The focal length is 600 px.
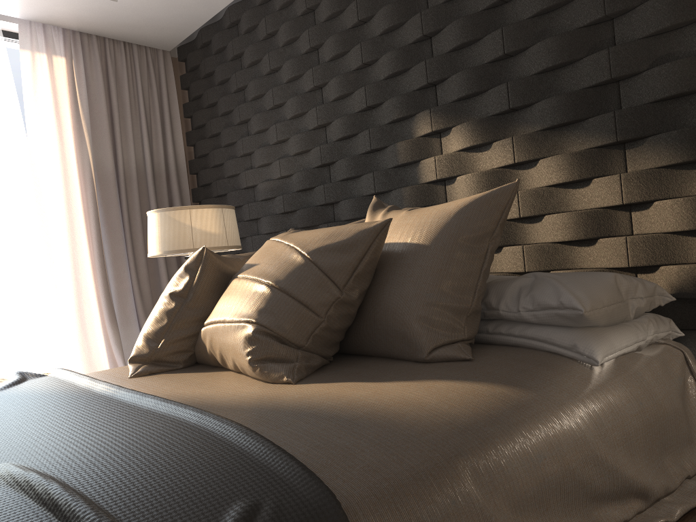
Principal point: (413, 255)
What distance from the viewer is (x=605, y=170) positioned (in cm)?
196

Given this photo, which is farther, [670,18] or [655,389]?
[670,18]

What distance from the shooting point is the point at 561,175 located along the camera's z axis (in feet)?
6.69

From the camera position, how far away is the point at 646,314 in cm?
176

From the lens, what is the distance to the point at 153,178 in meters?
4.05

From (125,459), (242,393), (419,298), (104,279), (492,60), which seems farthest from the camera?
(104,279)

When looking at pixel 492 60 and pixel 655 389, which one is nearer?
pixel 655 389

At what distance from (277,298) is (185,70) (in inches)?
128

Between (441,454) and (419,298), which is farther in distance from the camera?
(419,298)

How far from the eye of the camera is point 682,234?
5.89 ft

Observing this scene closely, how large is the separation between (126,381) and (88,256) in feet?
7.57

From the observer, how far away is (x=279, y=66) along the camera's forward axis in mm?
3292

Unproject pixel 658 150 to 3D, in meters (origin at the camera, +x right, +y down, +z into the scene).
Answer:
(0.74, -0.32, 1.81)

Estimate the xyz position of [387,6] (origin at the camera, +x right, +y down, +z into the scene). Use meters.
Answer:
(-0.11, -1.08, 2.60)

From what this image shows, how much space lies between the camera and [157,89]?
13.7 ft

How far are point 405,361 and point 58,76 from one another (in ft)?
10.8

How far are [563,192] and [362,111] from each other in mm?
1161

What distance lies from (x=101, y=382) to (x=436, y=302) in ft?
2.99

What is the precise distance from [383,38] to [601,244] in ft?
4.58

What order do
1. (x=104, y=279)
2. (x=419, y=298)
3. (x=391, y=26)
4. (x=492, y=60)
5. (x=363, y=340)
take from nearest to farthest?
(x=419, y=298), (x=363, y=340), (x=492, y=60), (x=391, y=26), (x=104, y=279)

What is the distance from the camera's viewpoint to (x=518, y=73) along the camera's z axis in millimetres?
2185

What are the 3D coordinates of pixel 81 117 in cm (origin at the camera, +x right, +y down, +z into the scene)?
(-207, -86, 374)

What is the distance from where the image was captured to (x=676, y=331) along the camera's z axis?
1.76 meters
